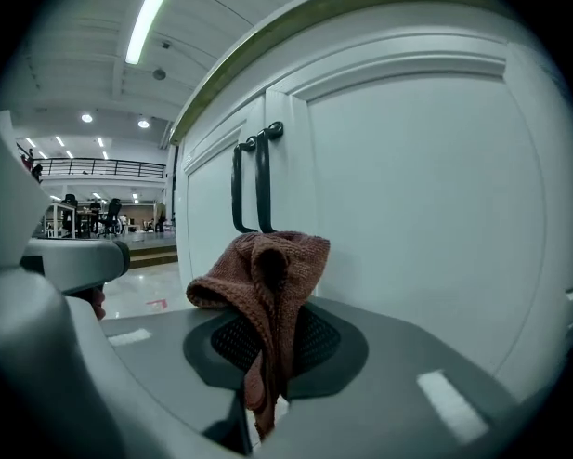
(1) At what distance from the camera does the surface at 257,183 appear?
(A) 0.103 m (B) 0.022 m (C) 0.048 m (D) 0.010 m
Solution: A
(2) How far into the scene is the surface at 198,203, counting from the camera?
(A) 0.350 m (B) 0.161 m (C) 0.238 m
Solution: C
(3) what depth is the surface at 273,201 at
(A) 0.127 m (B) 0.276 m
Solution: A
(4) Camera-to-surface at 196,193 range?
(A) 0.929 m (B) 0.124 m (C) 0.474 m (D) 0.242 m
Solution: D
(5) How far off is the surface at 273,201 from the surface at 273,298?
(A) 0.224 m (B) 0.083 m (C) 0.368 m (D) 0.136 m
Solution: B
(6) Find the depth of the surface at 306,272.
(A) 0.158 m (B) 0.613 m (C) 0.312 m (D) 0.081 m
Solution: D
